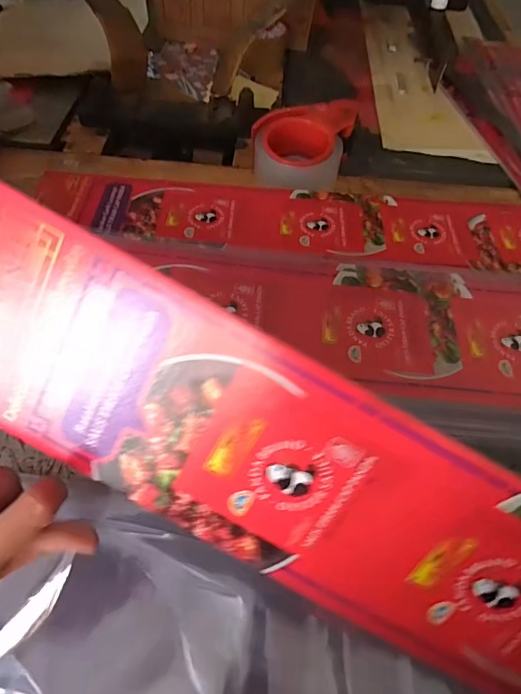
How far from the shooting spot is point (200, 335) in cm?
18.1

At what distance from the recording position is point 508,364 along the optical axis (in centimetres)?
31.3

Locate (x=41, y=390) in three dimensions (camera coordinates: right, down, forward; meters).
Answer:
(-0.100, 0.020, 0.201)

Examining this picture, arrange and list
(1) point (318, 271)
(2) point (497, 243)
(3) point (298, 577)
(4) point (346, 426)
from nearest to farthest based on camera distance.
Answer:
(4) point (346, 426), (3) point (298, 577), (1) point (318, 271), (2) point (497, 243)

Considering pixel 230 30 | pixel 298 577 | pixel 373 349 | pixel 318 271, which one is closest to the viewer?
pixel 298 577

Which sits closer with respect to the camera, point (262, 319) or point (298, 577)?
point (298, 577)

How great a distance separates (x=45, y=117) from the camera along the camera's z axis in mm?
587

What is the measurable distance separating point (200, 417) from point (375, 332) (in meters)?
0.17

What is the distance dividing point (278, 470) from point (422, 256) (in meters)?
0.29

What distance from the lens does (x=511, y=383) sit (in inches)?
12.05

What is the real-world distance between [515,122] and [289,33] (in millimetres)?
361

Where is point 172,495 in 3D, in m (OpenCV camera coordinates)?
(-0.041, 0.070, 0.208)

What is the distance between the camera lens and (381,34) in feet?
2.52

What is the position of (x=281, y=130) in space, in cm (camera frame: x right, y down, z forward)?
(2.3, -24.4, 49.6)

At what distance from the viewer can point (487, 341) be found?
1.059 ft

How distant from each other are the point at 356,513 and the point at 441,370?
0.15 m

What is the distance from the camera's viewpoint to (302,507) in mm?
200

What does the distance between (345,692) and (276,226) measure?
365mm

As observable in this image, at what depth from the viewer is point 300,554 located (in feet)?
0.68

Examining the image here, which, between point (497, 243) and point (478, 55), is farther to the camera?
point (478, 55)

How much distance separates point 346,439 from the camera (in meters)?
0.19

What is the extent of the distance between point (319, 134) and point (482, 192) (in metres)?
0.22

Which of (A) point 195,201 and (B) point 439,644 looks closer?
(B) point 439,644
